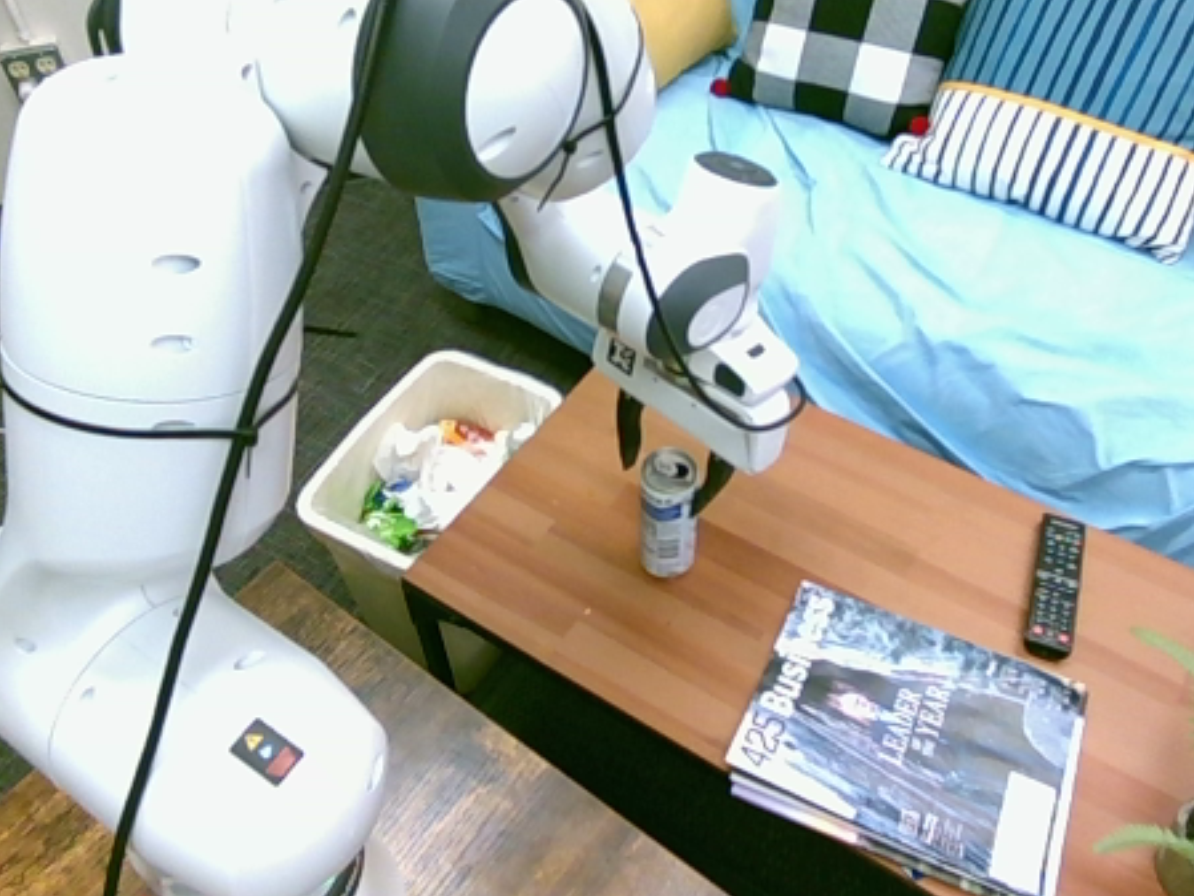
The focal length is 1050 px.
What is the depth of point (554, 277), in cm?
79.2
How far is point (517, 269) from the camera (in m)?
0.813
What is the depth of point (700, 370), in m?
0.871
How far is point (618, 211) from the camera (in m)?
0.786
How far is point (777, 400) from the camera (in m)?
0.879
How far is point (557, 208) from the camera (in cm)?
77.8
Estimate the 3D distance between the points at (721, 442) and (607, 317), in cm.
19.7
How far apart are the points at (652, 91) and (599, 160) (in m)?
0.047
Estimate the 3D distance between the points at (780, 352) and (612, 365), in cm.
17.1
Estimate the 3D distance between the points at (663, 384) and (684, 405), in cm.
2.8
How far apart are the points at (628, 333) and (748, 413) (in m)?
0.152
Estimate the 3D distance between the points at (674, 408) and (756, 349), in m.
0.108
